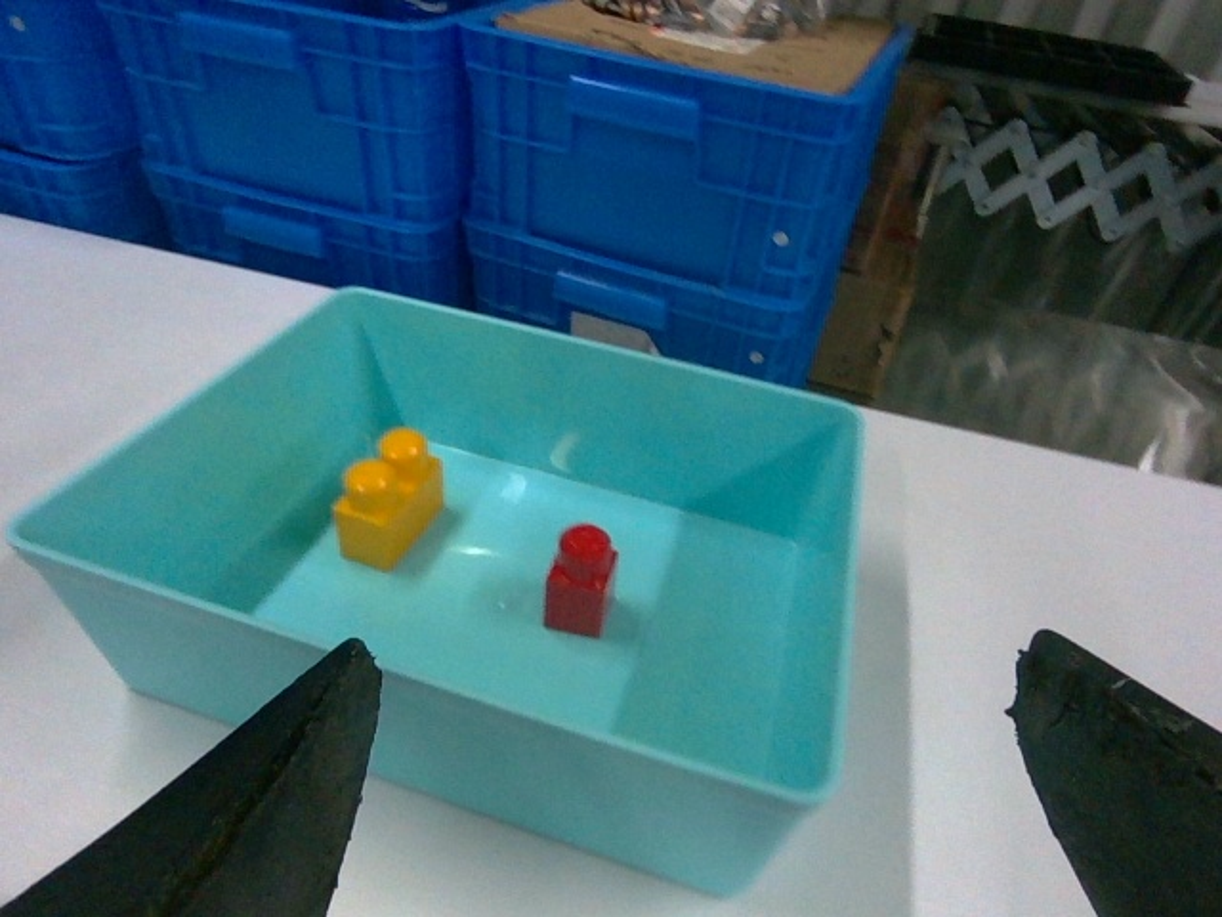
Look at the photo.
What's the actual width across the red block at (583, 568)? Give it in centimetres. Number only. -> 3.1
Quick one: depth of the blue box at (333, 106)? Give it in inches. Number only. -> 24.5
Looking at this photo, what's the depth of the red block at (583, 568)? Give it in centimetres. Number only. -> 37.8
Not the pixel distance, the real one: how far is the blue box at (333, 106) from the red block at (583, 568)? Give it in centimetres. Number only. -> 47.7
